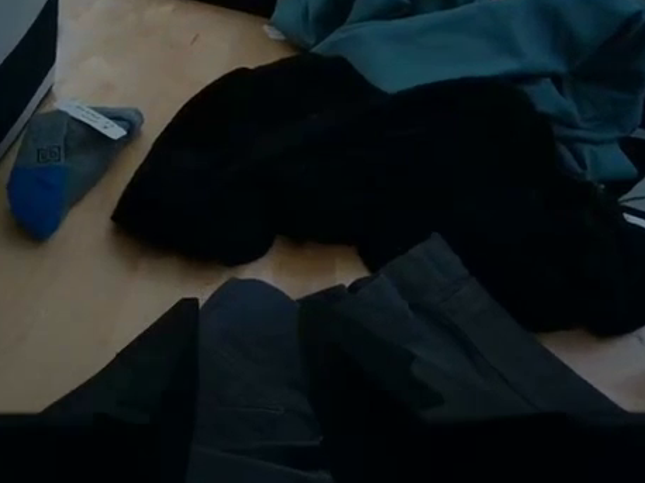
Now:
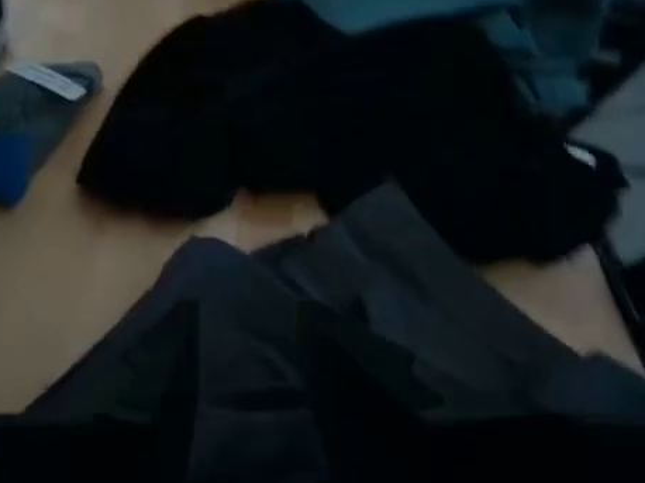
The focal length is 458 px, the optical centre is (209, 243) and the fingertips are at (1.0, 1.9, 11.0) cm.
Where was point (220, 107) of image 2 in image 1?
[260, 155]
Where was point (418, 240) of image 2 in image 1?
[467, 295]
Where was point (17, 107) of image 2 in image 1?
[59, 143]
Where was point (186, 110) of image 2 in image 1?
[226, 155]
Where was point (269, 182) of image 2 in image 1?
[308, 233]
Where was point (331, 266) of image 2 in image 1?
[378, 320]
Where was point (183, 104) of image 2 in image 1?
[224, 150]
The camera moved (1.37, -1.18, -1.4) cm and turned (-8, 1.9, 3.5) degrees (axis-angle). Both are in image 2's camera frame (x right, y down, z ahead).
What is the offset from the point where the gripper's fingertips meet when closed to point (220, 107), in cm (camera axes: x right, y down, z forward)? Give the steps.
Same point in image 1: (260, 155)
Lens distortion: small
With the camera's turn undone = (260, 155) rotated by (8, -1.9, -3.5) degrees = (239, 84)
Disparity in y = 84 - 107 = -23 px
Pixels from centre = 84 - 243 = -159 px
Depth = (focal length * move down - pixels from centre * move ahead) / disparity = (458 * (-1.18) - (-159) * (-1.4)) / (-23) = (-540.44 - 222.6) / (-23) = -763.04 / (-23) = 33.2 cm
Right of the camera = (x - centre x) * depth / focal length = (220 - 209) * 33.2 / 458 = 0.8 cm
Down from the camera = (y - centre y) * depth / focal length = (107 - 243) * 33.2 / 458 = -9.9 cm
From the fingertips = (right, down, depth) - fingertips = (0.8, -9.9, 33.2) - (1.0, 1.9, 11.0) = (-0.2, -11.8, 22.2) cm
Between the fingers? no
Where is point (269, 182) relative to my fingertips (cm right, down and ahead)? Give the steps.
Same point in image 1: (308, 233)
Lens distortion: small
With the camera's turn undone = (308, 233) rotated by (8, -1.9, -3.5) degrees = (291, 163)
Disparity in x = 291 - 269 = 22 px
Pixels from centre = 291 - 209 = 82 px
Depth = (focal length * move right - pixels from centre * move ahead) / disparity = (458 * 1.37 - 82 * (-1.4)) / 22 = (627.46 - (-114.8)) / 22 = 742.26 / 22 = 33.7 cm
Right of the camera = (x - centre x) * depth / focal length = (269 - 209) * 33.7 / 458 = 4.4 cm
Down from the camera = (y - centre y) * depth / focal length = (182 - 243) * 33.7 / 458 = -4.5 cm
From the fingertips = (right, down, depth) - fingertips = (4.4, -4.5, 33.7) - (1.0, 1.9, 11.0) = (3.4, -6.4, 22.7) cm
Between the fingers? no
